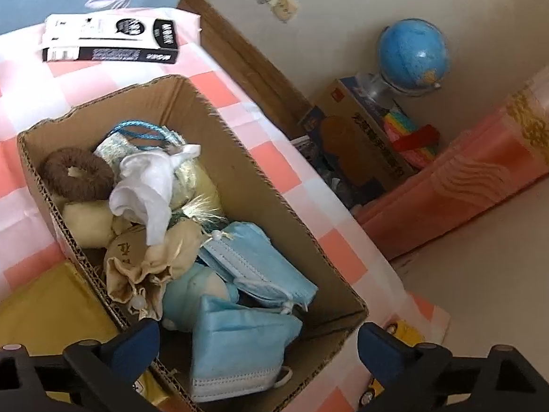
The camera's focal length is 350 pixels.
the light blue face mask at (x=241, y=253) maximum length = 83 millimeters
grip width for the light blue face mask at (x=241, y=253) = 38 millimeters
